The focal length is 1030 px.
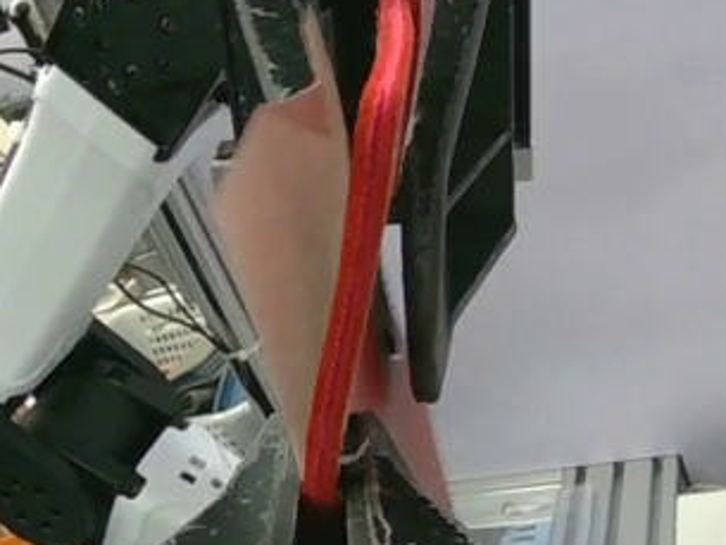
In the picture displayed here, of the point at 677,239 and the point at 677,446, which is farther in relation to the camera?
the point at 677,446

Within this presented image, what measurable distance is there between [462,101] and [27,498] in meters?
0.352

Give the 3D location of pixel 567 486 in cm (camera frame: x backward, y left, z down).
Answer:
(-79.9, -15.9, 16.7)

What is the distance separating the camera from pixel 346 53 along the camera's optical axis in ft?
0.701

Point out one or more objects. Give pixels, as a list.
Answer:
- red cover [360,215]

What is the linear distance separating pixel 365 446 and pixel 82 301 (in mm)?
320

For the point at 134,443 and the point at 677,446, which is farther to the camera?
the point at 677,446

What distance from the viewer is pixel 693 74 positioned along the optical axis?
0.636 meters

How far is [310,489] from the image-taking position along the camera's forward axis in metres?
0.111

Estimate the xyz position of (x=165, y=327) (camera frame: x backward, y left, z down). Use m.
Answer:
(-0.870, 0.168, 0.047)

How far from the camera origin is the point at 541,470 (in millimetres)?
825

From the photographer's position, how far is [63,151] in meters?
0.372

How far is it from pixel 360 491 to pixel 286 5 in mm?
125

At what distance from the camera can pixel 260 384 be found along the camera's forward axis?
832 millimetres

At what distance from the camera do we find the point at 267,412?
855 mm

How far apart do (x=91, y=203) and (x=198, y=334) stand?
486 mm

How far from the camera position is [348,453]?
0.121 meters

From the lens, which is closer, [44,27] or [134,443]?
[134,443]
